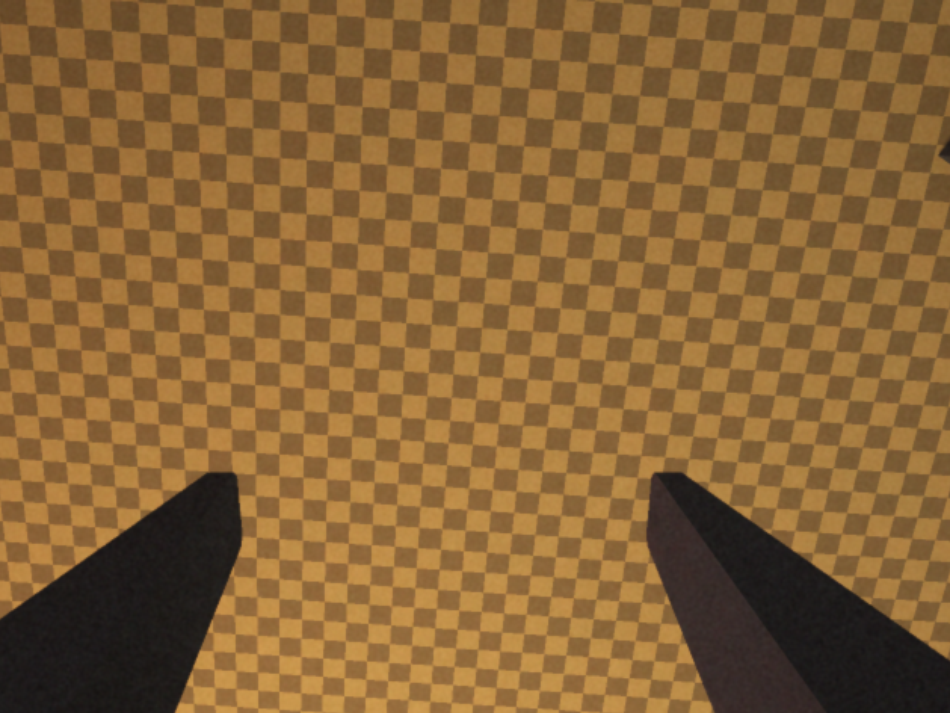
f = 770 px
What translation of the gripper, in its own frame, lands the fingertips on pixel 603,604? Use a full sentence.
The end effector reaches pixel 603,604 with its fingertips after moving 61 mm right, 109 mm down and 122 mm forward.
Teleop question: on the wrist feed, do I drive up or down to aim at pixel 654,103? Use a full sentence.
In image space, the end effector points at pixel 654,103 after moving up.
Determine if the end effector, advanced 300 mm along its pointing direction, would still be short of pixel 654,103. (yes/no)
no
